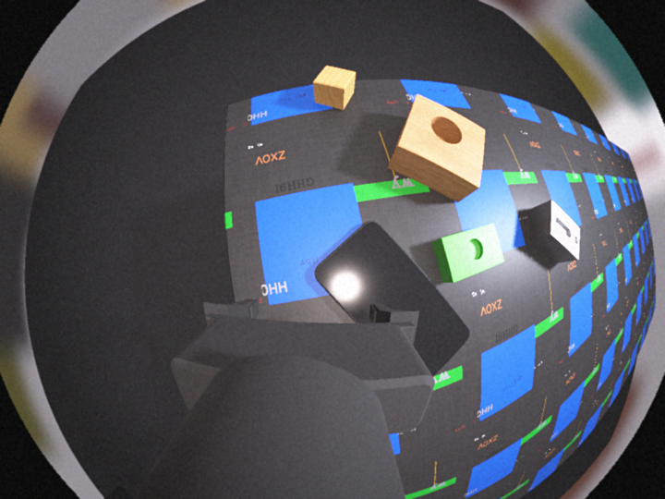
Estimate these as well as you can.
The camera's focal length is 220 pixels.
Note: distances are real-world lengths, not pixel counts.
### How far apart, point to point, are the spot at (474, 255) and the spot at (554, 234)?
12.7 cm

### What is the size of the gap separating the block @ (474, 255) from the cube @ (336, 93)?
18.1 cm

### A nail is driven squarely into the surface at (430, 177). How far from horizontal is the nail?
0°

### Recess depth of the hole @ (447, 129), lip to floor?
3.2 cm

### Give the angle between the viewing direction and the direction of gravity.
8°

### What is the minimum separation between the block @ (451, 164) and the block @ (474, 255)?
3.3 cm

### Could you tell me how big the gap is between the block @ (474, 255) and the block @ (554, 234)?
8.0 cm

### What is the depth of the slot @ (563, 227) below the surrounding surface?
0.7 cm

